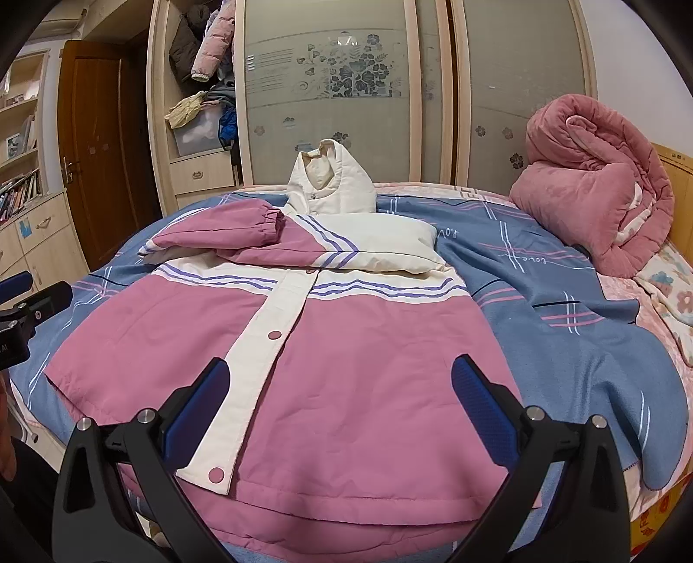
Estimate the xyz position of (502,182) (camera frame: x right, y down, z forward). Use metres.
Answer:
(0.745, -0.465, 1.022)

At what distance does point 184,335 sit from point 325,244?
0.869 feet

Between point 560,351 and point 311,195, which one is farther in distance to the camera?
point 311,195

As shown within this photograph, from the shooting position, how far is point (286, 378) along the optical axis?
229mm

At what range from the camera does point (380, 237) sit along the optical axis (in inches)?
17.29

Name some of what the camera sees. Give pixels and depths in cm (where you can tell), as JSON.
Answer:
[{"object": "stitched hem band", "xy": [346, 503]}, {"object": "snap placket", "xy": [269, 333], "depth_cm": 28.4}]

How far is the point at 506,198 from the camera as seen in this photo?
3.087 ft

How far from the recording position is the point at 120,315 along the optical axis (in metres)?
0.27

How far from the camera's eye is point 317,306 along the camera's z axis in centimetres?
33.2

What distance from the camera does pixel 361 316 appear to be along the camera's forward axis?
0.30 metres

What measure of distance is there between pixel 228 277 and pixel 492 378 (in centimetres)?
38.6

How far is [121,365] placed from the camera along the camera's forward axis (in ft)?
0.69

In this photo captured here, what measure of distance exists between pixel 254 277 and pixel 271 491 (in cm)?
31.5

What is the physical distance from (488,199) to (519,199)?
0.13m

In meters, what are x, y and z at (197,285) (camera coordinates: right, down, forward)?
(-0.226, 0.004, 0.373)

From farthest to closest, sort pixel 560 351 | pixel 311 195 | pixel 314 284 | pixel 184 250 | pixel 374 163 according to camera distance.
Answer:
pixel 374 163, pixel 311 195, pixel 184 250, pixel 314 284, pixel 560 351

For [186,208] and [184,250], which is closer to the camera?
[184,250]

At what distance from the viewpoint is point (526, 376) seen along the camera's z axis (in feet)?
0.73
